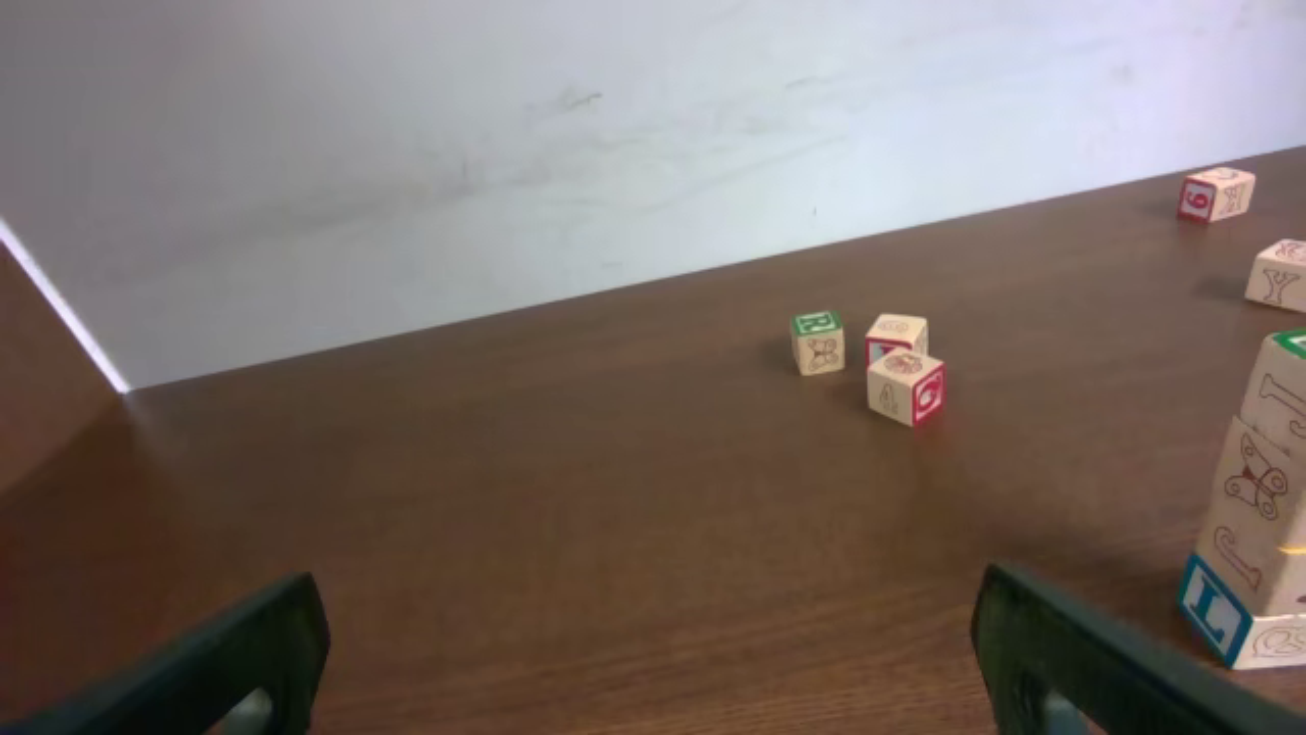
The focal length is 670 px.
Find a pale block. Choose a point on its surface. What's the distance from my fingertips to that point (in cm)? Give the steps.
Where the fingertips would meet: at (648, 603), depth ≈ 9.5 cm
Pale block: at (905, 376), depth ≈ 36.4 cm
Ahead = object depth − fingertip depth = 36.4 − 9.5 = 26.9 cm
Right of the fingertips ≈ 13.8 cm
Down from the fingertips ≈ -2.9 cm
Straight-line distance = √(ahead² + right² + down²) = √(26.9² + 13.8² + (-2.9)²) = 30.4 cm
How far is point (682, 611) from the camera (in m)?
0.299
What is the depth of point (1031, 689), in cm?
8.3
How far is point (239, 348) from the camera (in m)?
0.641
